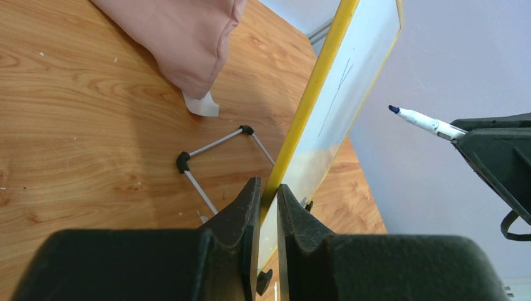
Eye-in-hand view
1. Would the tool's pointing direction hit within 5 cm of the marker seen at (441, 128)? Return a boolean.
False
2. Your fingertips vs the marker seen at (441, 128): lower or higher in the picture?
Lower
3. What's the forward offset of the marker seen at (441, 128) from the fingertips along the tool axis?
Roughly 1.6 in
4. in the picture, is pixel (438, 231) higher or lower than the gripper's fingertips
Lower
